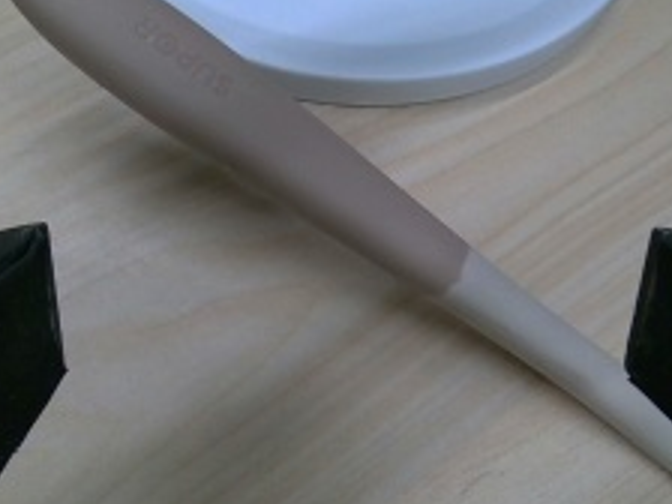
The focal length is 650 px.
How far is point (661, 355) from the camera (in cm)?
9.1
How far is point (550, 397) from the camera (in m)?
0.162
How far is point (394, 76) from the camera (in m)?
0.175
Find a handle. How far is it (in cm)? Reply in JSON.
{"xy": [121, 34], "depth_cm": 12.7}
